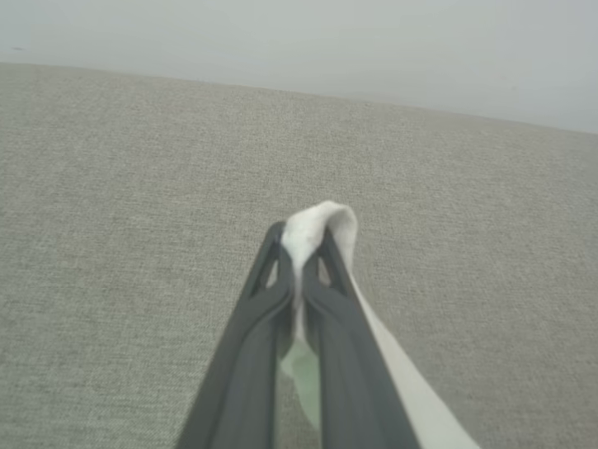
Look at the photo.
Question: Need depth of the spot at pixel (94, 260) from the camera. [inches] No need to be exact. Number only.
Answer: 8

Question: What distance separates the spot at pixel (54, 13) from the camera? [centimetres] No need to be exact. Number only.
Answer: 48

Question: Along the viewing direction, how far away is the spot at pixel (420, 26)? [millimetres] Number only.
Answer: 490

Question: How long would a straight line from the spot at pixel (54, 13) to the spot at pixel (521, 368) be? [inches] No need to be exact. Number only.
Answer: 24

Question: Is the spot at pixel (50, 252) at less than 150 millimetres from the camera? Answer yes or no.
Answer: No

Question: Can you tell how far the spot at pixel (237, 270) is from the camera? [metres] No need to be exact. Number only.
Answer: 0.22

